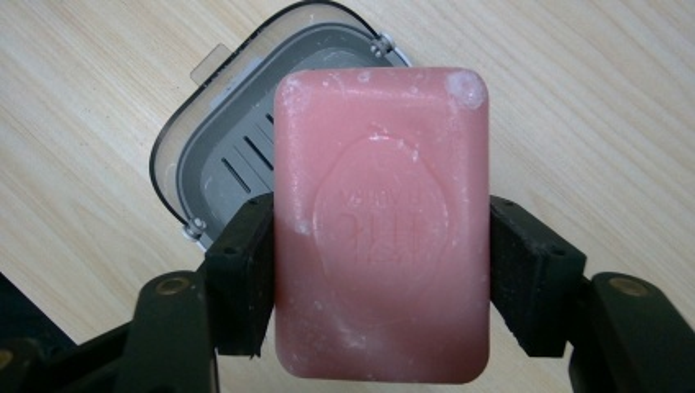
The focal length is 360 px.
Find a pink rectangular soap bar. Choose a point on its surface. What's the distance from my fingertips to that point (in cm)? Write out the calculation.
Where the fingertips would meet: at (375, 217), depth ≈ 11.2 cm
Pink rectangular soap bar: at (382, 200), depth ≈ 8.0 cm
Forward = object depth - fingertip depth = 8.0 - 11.2 = -3.2 cm
Right of the fingertips ≈ -0.1 cm
Down from the fingertips ≈ -0.6 cm
Straight-line distance = sqrt(forward^2 + right^2 + down^2) = sqrt((-3.2)^2 + (-0.1)^2 + (-0.6)^2) = 3.3 cm
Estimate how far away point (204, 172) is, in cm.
18.8
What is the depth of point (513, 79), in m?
0.20
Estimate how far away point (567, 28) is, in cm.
20.1
